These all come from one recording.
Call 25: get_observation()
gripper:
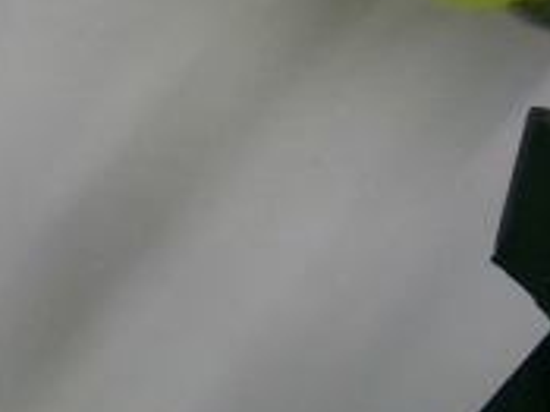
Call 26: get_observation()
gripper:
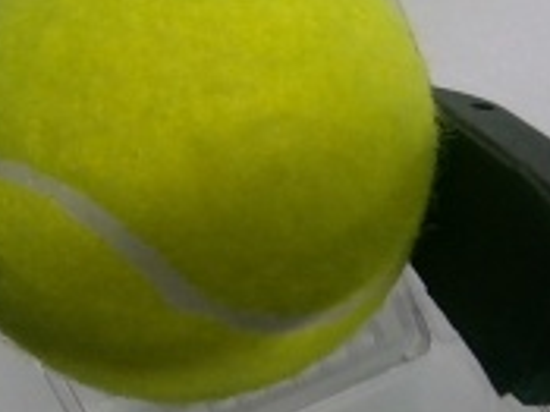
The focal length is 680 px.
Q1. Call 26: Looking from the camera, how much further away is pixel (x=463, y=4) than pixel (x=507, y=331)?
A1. I'd say 12.5 cm.

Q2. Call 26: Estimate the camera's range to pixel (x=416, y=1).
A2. 21.5 cm from the camera.

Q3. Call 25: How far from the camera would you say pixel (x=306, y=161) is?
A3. 19.0 cm or so.

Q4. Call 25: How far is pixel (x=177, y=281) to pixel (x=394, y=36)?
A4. It comes to 8.8 cm.

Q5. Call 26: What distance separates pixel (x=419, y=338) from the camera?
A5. I'd estimate 24.5 cm.

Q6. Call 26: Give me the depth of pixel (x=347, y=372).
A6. Close to 24.4 cm.

